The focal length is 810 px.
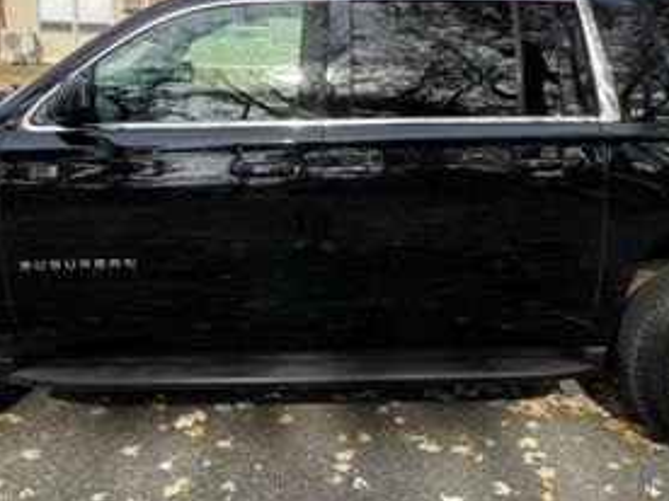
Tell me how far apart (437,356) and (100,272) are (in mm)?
1425

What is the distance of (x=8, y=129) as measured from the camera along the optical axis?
10.5 ft

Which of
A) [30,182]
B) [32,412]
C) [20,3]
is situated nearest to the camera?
[30,182]

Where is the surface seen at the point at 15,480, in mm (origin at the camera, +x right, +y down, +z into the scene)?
(-1268, 902, 3360)

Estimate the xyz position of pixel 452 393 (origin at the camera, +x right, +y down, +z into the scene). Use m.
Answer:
(0.58, 0.69, 4.09)

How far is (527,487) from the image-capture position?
11.0ft

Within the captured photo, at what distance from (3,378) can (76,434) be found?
18.0 inches

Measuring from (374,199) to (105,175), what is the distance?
3.49 feet

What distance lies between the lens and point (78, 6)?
23.6 metres

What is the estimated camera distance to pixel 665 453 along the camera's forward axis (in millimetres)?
3604

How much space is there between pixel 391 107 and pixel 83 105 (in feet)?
4.05

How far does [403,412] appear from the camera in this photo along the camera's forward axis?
3.91 m

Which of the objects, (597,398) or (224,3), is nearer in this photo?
(224,3)

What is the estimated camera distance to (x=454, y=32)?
3271mm

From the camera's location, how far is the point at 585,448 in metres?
3.62

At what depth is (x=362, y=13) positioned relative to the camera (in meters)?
3.24

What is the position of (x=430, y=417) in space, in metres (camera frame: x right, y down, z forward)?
(0.45, 0.77, 3.87)

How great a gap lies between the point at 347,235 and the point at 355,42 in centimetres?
79

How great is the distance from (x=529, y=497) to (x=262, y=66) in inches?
79.4

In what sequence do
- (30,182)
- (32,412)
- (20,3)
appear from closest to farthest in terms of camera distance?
(30,182)
(32,412)
(20,3)

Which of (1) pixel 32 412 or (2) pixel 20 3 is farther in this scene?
(2) pixel 20 3

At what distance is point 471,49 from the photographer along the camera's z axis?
3268 millimetres
